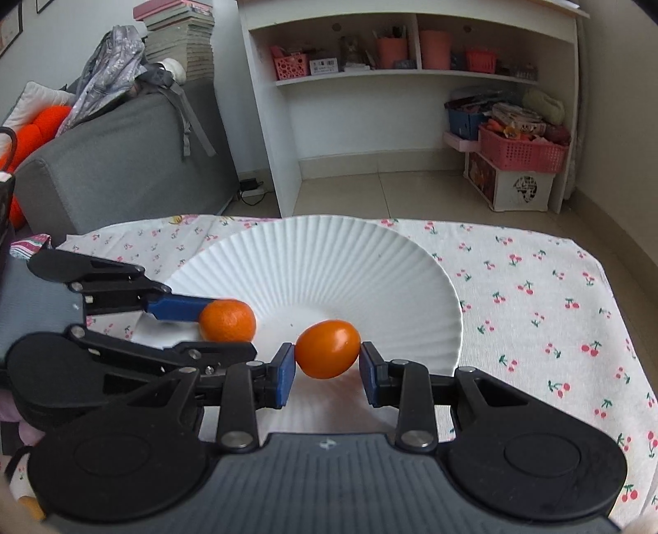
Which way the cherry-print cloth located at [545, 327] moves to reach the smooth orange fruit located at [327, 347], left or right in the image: left.
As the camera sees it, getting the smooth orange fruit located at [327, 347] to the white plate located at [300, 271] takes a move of 2.1 cm to the left, 3.8 cm up and 10.0 cm forward.
